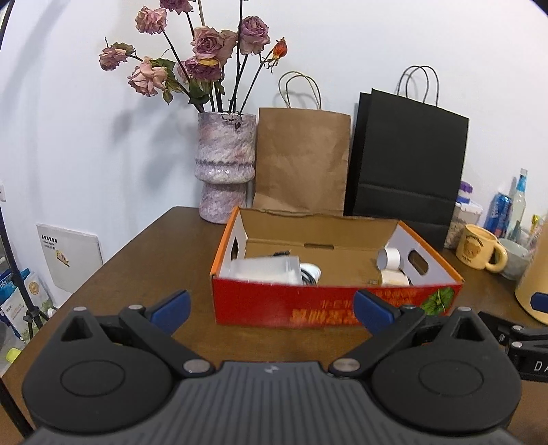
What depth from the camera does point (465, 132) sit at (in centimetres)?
42.6

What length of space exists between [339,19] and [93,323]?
70.2 cm

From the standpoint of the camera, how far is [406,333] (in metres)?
0.074

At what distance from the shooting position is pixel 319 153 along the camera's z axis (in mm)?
533

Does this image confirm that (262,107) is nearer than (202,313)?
No

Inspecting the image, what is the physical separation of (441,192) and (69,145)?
1107 mm

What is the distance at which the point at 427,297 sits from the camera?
277 mm

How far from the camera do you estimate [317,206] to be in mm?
563

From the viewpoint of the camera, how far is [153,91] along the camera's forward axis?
373 mm

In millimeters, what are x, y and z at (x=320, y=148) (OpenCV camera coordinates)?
(104, -175, 529)

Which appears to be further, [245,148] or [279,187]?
[279,187]

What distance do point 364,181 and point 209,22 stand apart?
0.553 metres

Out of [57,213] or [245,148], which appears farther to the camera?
[57,213]

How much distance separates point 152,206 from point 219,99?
391 millimetres

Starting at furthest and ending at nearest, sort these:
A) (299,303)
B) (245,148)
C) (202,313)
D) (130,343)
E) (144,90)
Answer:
(245,148)
(144,90)
(202,313)
(299,303)
(130,343)

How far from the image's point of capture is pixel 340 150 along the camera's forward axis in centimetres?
53.2

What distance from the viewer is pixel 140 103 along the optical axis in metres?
0.577

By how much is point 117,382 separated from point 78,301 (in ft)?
1.105

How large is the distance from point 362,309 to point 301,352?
16.3cm

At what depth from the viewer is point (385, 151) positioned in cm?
47.4

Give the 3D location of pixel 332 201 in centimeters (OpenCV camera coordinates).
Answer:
(13.2, -6.1, 55.9)

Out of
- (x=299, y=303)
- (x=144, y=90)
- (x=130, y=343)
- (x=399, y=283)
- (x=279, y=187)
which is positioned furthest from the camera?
(x=279, y=187)

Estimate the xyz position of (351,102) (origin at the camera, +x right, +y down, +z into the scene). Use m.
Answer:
(0.187, -0.301, 0.539)
